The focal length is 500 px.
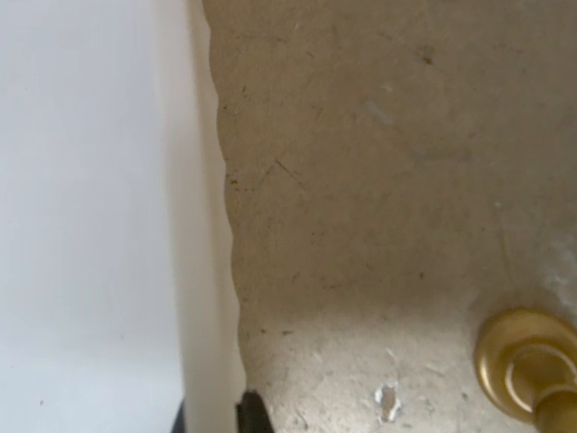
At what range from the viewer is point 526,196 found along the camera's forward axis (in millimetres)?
136

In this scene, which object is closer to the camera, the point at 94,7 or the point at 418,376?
the point at 94,7

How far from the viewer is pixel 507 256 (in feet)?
0.457

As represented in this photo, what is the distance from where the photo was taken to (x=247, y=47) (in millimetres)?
137

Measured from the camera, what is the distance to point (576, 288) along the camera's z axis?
13.9cm

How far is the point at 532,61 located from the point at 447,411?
0.287ft

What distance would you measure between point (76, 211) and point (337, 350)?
0.265 ft

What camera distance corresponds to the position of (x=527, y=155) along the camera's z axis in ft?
0.441

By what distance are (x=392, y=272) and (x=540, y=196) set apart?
0.132 feet

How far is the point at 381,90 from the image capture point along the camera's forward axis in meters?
0.136

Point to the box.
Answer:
(163, 3)

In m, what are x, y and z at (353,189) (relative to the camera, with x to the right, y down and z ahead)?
(0.017, -0.008, 0.141)

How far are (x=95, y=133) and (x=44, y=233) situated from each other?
0.031m

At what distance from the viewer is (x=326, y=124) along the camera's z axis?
0.455 feet

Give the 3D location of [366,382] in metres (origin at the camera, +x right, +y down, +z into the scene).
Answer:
(0.020, 0.041, 0.150)

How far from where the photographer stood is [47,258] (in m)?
0.135
